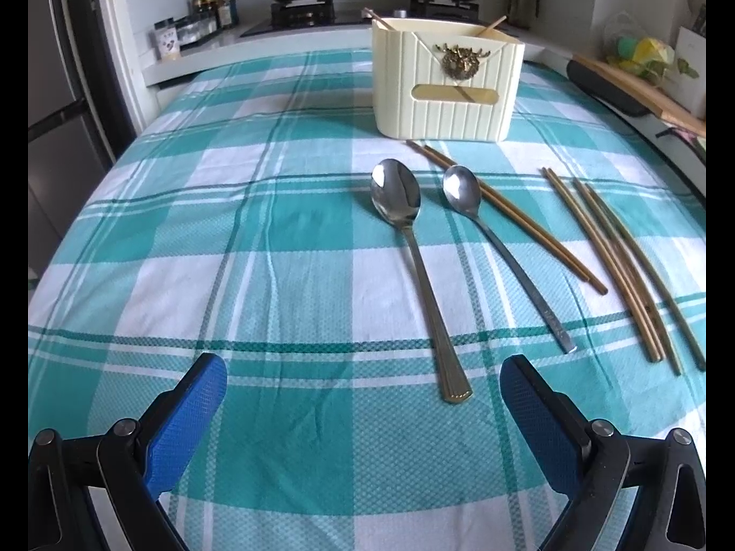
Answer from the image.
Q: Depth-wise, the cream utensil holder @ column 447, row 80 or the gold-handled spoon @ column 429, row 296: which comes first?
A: the gold-handled spoon
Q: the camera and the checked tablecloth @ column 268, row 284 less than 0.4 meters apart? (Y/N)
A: Y
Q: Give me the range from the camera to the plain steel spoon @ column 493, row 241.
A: 0.243 meters
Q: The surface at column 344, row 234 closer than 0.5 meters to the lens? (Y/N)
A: Y
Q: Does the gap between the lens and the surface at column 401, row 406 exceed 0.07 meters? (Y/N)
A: Y
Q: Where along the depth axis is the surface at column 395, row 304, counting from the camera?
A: 0.210 meters
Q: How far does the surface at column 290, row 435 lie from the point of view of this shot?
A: 0.156 meters
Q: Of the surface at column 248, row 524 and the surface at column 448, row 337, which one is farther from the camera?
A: the surface at column 448, row 337
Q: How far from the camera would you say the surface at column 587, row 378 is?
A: 0.169 meters
